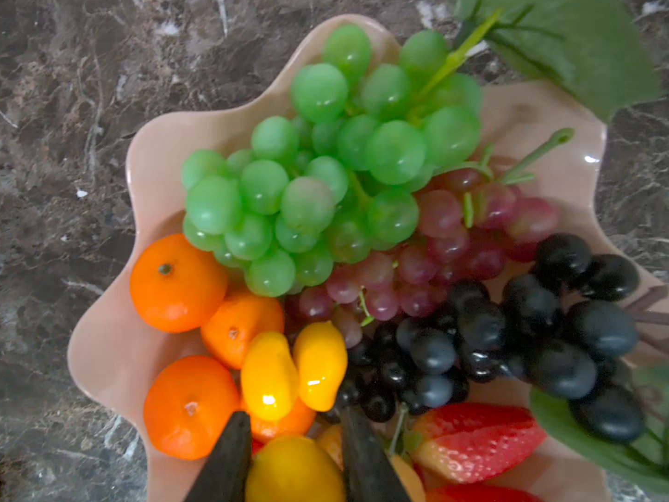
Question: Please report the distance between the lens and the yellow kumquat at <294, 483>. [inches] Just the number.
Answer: 3.0

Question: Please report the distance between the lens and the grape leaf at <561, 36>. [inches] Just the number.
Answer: 3.7

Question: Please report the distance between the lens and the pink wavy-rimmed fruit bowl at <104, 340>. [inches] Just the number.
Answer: 5.3

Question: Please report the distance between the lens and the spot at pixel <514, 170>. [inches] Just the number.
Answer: 5.4

